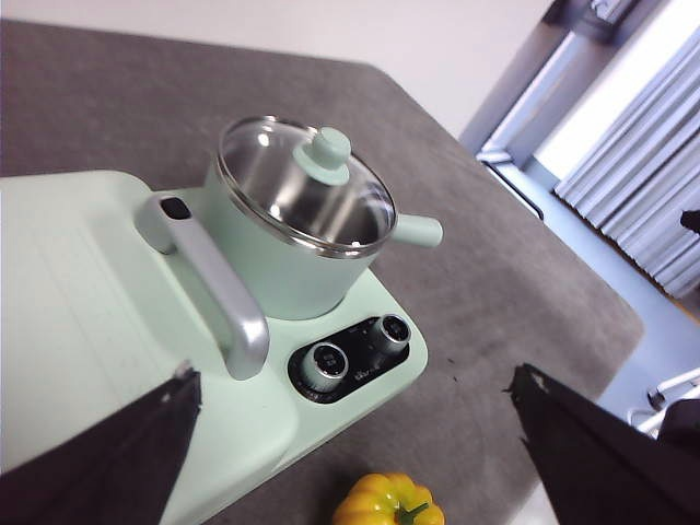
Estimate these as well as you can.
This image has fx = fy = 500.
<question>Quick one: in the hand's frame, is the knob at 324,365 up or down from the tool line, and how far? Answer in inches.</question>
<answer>5.3 down</answer>
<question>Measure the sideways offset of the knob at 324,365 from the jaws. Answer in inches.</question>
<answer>1.1 to the left</answer>
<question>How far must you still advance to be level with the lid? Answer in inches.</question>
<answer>11.0</answer>
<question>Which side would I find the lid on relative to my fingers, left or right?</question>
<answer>left</answer>
